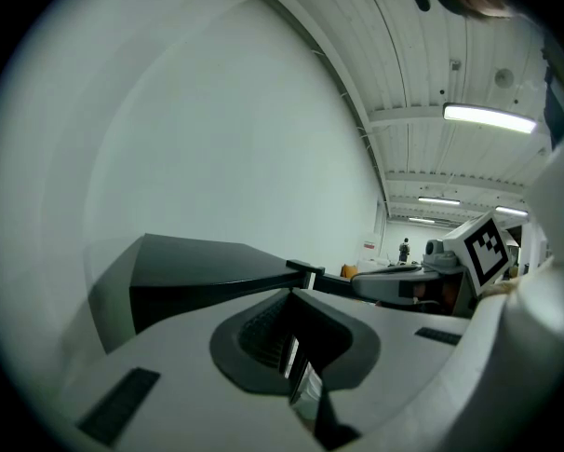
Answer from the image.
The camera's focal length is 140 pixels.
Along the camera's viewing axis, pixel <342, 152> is 124.6cm out.
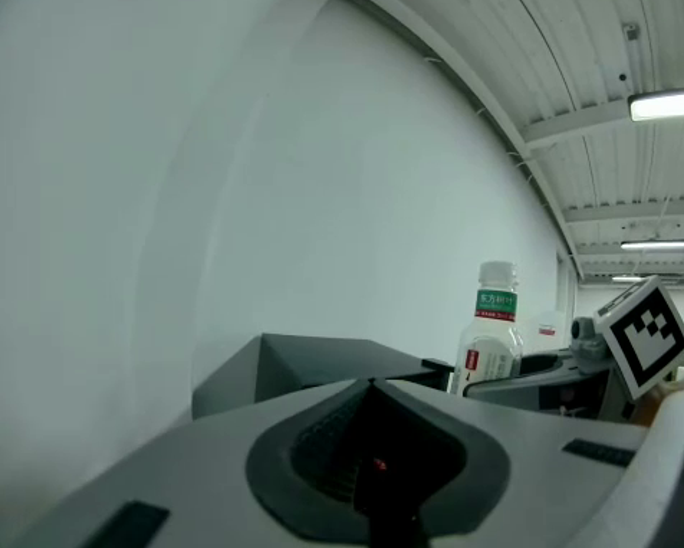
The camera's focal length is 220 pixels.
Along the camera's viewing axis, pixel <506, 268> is 17.5cm out.
